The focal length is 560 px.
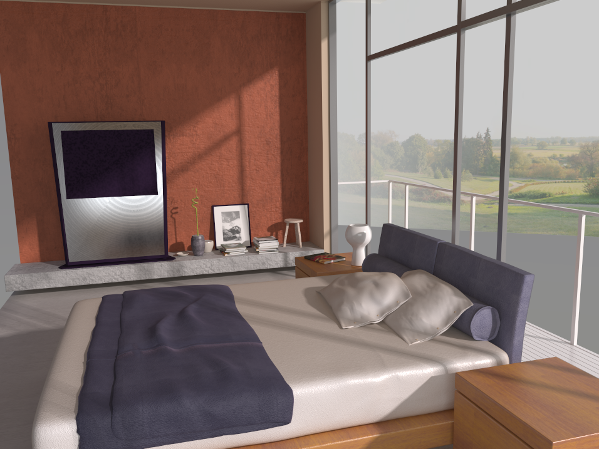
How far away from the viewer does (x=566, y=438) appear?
1.99 metres

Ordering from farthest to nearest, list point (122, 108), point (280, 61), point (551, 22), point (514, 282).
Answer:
point (551, 22) → point (280, 61) → point (122, 108) → point (514, 282)

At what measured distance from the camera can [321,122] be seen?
259 inches

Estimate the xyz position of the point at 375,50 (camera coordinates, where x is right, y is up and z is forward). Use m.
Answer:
(3.13, 7.17, 22.95)

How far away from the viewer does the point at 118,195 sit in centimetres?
615

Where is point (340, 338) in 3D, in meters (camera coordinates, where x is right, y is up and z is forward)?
(0.22, -0.62, 3.01)

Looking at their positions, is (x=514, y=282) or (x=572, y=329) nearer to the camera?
(x=514, y=282)

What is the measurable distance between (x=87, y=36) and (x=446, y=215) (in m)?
18.7

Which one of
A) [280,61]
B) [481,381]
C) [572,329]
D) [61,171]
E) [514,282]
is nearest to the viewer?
[481,381]

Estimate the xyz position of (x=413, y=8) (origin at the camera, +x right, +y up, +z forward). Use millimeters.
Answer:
(4530, 8564, 22128)

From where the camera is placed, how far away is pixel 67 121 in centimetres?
595

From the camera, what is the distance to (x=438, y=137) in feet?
73.9

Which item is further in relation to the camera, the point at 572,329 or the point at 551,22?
the point at 551,22

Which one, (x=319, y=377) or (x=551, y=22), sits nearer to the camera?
(x=319, y=377)

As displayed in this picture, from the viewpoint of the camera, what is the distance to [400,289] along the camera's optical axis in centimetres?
328

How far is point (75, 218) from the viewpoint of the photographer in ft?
19.8

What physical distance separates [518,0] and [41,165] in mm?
19650

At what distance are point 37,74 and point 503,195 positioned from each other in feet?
16.8

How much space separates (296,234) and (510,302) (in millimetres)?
4379

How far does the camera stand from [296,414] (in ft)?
8.08

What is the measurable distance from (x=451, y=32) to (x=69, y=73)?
4.27 m

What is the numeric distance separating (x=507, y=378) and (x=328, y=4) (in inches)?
200

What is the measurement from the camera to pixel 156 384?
7.92 ft
